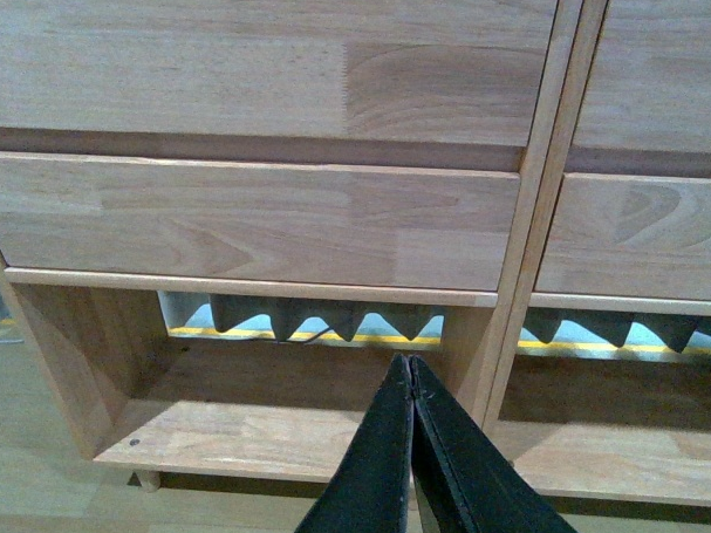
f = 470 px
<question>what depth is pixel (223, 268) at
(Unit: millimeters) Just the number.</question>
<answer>498</answer>
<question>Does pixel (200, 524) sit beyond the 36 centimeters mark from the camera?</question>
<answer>Yep</answer>
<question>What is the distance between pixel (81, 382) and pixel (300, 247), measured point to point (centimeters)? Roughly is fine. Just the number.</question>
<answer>43</answer>
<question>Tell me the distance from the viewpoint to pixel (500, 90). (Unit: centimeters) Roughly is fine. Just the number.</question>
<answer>39</answer>
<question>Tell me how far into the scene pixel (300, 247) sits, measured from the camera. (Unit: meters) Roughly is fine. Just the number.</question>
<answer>0.48</answer>
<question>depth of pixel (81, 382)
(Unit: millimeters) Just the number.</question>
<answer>664</answer>
